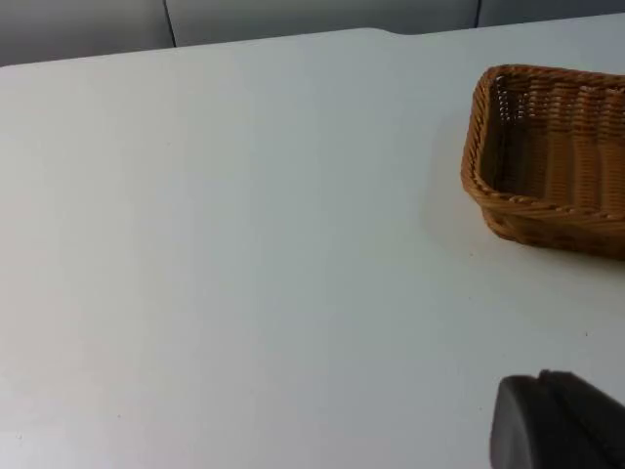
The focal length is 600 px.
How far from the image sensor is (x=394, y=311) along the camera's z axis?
0.473 metres

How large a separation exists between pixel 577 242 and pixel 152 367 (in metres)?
0.347

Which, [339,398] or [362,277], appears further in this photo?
[362,277]

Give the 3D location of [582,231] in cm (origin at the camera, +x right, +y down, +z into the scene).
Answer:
(20.6, -1.1, 46.7)

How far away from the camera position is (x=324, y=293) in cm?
48.8

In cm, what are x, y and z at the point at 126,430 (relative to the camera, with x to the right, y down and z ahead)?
(-13.2, 12.9, 42.0)

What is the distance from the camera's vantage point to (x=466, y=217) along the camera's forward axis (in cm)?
53.5

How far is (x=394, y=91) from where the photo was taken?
26.26 inches

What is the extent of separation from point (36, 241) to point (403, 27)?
0.550 meters

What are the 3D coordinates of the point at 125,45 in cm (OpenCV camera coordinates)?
(-25.6, -26.8, 81.1)

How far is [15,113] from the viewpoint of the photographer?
67.8 cm

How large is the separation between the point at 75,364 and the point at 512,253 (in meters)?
0.359

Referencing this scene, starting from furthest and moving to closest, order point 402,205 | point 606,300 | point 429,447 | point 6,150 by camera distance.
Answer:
1. point 6,150
2. point 402,205
3. point 606,300
4. point 429,447

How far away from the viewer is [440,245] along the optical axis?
0.515 metres

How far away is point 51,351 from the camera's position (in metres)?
0.466

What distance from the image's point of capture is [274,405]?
42.6cm

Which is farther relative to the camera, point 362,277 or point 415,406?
point 362,277

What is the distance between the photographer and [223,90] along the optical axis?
687mm

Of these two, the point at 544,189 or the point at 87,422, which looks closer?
the point at 87,422

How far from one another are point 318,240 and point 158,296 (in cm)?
14.3

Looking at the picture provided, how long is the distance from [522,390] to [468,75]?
0.618 metres

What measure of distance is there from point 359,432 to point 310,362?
65 millimetres

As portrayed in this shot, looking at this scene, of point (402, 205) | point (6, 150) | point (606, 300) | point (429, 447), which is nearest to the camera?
point (429, 447)
